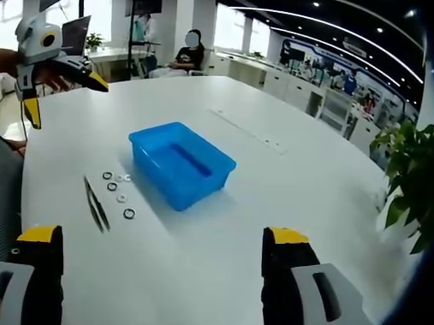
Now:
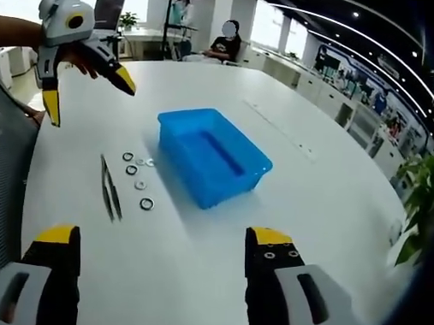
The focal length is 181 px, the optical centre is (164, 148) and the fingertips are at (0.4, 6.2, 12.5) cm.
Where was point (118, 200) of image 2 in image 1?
[104, 214]
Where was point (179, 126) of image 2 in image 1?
[149, 142]
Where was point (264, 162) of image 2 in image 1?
[229, 163]
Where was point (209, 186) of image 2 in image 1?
[181, 191]
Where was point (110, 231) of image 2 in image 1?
[100, 241]
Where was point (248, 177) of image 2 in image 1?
[216, 177]
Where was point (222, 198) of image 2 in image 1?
[195, 200]
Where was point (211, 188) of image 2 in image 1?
[184, 192]
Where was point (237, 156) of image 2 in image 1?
[204, 161]
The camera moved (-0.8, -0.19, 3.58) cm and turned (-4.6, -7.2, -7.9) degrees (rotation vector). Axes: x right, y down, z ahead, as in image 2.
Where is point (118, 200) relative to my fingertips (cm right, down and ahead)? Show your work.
Same point in image 1: (104, 214)
Lens distortion: too large to triangulate
Depth by eye: about 22.4 cm
Right of the camera: about -6.1 cm
Down from the camera: about 6.8 cm
Offset = (right, down, depth) - fingertips = (-6.1, 6.8, 22.4) - (0.4, 6.2, 12.5) = (-6.5, 0.6, 9.9) cm
Between the fingers? no
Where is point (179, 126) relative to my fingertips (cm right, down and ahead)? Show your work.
Same point in image 1: (149, 142)
Lens distortion: small
Corrected for the turn = (149, 142) rotated by (4.6, 7.2, 7.9) degrees = (174, 127)
Shift in x = 174 - 179 = -5 px, too small to triangulate
Depth by eye: about 32.5 cm
Right of the camera = (x - centre x) * depth / focal length = (179 - 164) * 32.5 / 181 = 2.7 cm
Down from the camera = (y - centre y) * depth / focal length = (126 - 148) * 32.5 / 181 = -4.0 cm
Offset = (right, down, depth) - fingertips = (2.7, -4.0, 32.5) - (0.4, 6.2, 12.5) = (2.3, -10.2, 20.0) cm
Between the fingers? no
